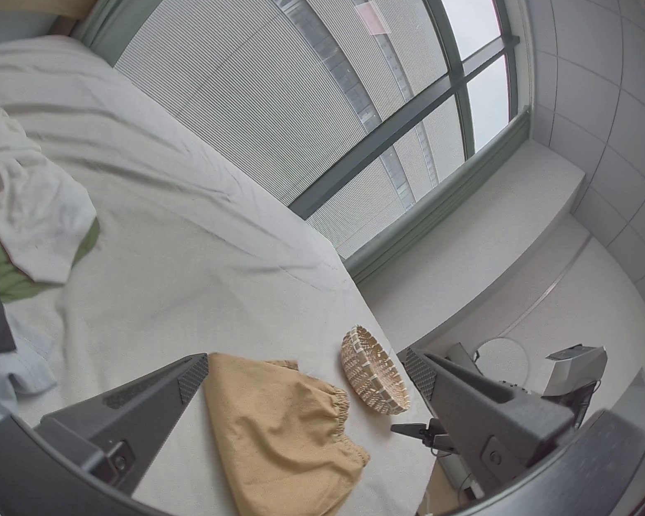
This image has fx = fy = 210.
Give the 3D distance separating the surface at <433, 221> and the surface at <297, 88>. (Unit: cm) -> 162.7 cm.
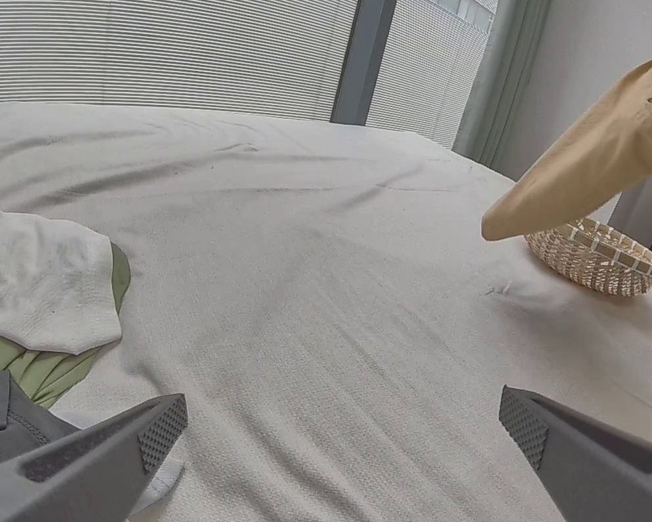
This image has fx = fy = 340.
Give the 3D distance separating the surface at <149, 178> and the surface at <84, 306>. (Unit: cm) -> 27.5 cm.
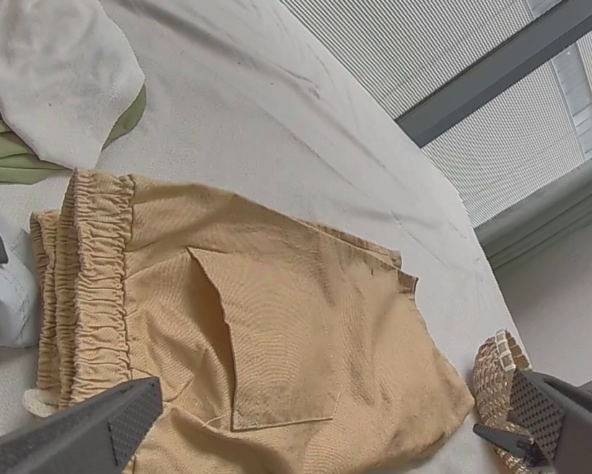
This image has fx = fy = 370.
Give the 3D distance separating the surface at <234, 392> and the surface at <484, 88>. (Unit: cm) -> 140.4 cm.
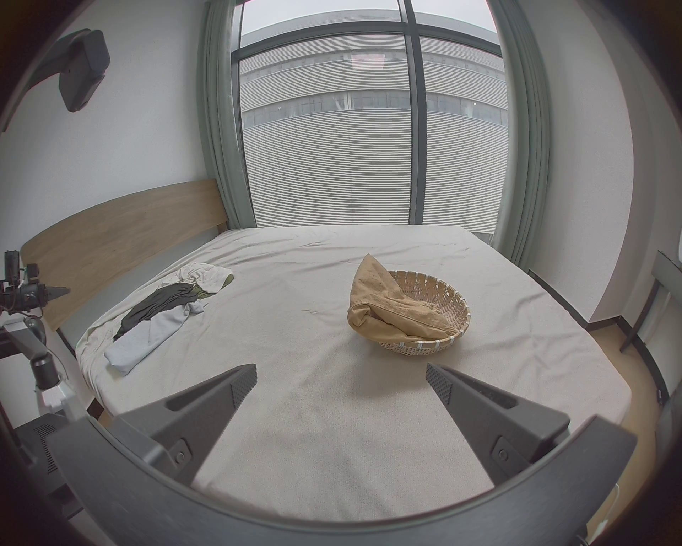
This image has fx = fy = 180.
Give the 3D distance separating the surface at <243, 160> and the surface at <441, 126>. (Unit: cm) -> 155.0 cm.
